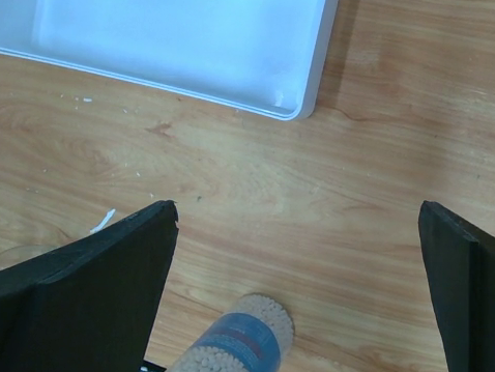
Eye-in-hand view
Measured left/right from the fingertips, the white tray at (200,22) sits 8.5 cm to the left.
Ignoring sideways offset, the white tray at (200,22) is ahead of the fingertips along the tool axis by 22.5 cm.
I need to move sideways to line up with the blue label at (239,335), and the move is 4.3 cm to the left.
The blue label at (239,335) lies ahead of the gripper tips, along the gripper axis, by 1.5 cm.
